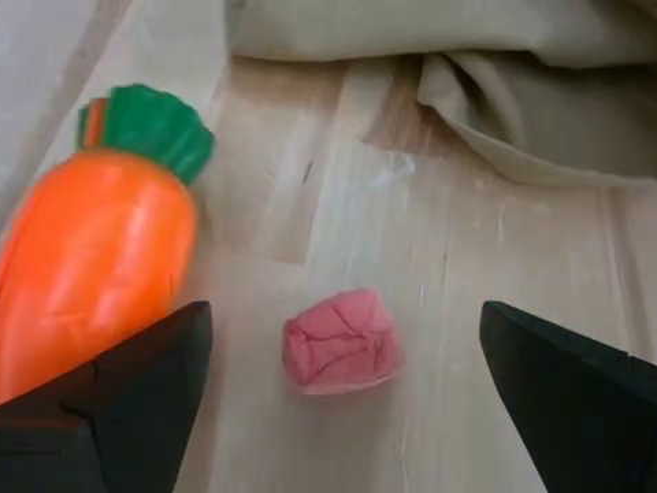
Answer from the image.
Query: Which way, left or right, should a helper shove the orange toy carrot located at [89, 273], as seen by the camera, so the gap between it and the gripper grows?
Result: Left.
Query: Left or right: which direction should I push the tan cloth located at [557, 88] to widen its gap from the photo's centre line?
Result: Right.
Query: Should a planner that only sees the right half of the picture be able to grasp the tan cloth located at [557, 88]?
Result: Yes.
